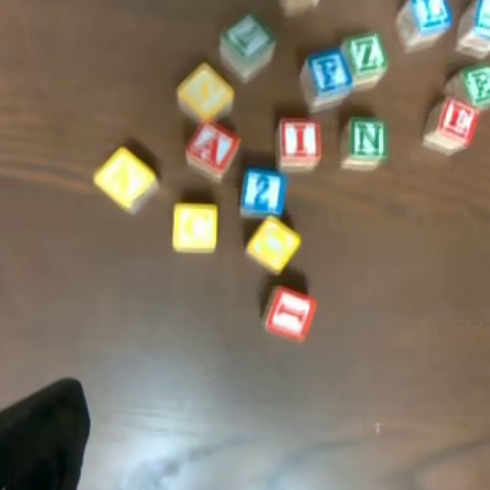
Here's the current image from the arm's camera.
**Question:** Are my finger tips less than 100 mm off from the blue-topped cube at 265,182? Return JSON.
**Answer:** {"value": false}

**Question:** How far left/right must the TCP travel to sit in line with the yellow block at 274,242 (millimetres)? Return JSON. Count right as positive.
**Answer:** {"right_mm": -25}

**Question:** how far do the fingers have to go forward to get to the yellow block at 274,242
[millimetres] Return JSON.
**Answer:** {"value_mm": 234}

